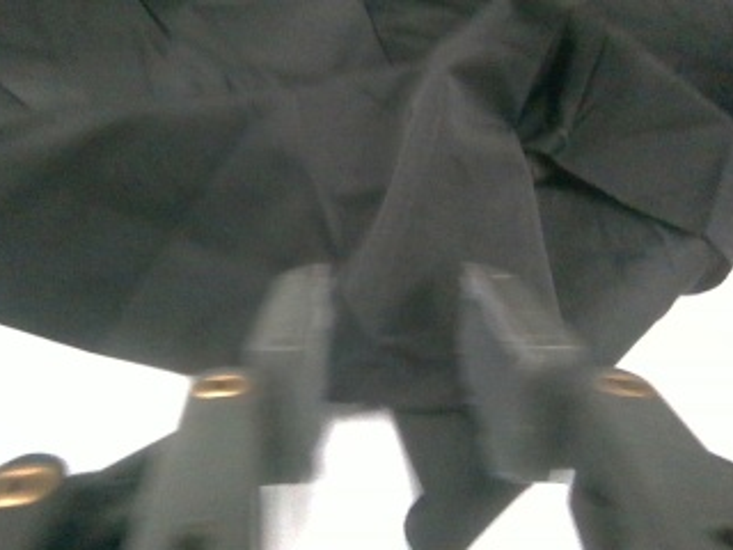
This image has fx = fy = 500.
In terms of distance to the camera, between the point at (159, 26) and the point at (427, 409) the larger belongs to the point at (159, 26).
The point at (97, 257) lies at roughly 0.10m from the camera.
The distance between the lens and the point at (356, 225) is 0.11m.
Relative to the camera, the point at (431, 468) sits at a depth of 0.10m.
